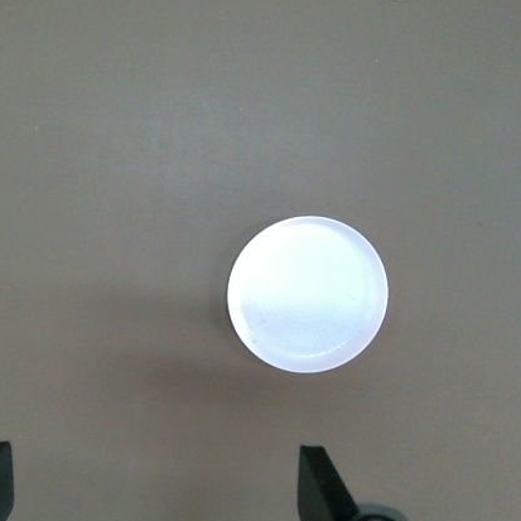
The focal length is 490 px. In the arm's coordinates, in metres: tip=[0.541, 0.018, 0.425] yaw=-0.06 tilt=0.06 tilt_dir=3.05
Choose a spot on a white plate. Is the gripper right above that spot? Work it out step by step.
White plate: pixel (308, 283)
Going straight down, the gripper lands at: (202, 288)
Error right in the image ≈ 0.126 m
Error up in the image ≈ 0.006 m
Image right, in the arm's axes = (cos(yaw), sin(yaw)) = (cos(-0.06), sin(-0.06)) = (0.998, -0.060)
Image up, in the arm's axes = (-sin(yaw), cos(yaw)) = (0.060, 0.998)
Move = error right * image right + error up * image up = 0.126 * (0.998, -0.060) + 0.006 * (0.060, 0.998) = (0.126, -0.002) m
New position = tip + move = (0.541, 0.018) + (0.126, -0.002) = (0.667, 0.016) m
Length of the move = sqrt(0.126^2 + (-0.002)^2) = 0.126 m
Lined up (within 0.02 m)? 0.126 >= 0.02, so no
